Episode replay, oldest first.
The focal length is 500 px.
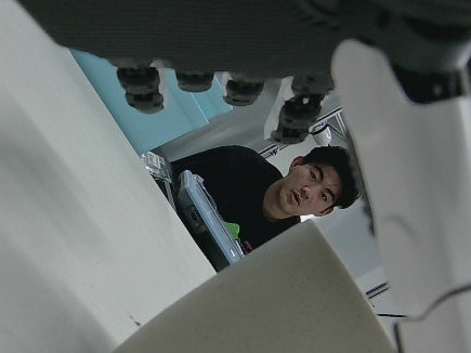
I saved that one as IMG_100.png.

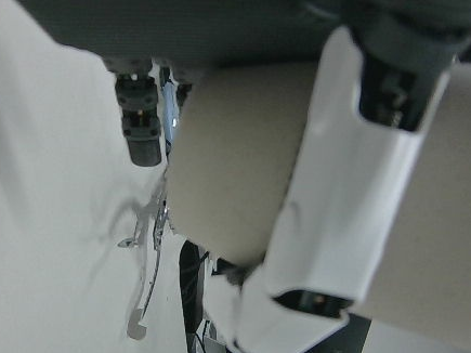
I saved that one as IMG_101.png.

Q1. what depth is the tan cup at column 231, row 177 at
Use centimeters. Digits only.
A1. 9.8

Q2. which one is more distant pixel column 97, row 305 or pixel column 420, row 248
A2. pixel column 97, row 305

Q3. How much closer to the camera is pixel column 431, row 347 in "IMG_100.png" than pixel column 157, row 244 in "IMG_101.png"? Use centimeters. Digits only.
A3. 47.0

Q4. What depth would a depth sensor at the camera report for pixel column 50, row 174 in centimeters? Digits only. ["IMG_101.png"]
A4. 34.9

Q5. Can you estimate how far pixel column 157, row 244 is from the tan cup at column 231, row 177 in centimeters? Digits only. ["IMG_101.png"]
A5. 47.7

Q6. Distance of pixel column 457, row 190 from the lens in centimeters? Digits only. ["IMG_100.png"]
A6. 7.8

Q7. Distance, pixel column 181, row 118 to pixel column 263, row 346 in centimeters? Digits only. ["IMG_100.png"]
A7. 43.3

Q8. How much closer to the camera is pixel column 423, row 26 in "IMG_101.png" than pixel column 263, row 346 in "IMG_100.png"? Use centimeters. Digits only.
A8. 8.2

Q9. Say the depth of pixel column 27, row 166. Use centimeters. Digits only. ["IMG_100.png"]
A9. 24.6

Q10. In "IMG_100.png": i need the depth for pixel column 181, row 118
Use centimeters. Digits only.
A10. 56.1

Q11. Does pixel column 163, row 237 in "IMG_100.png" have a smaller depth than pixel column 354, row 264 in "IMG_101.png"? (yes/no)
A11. No

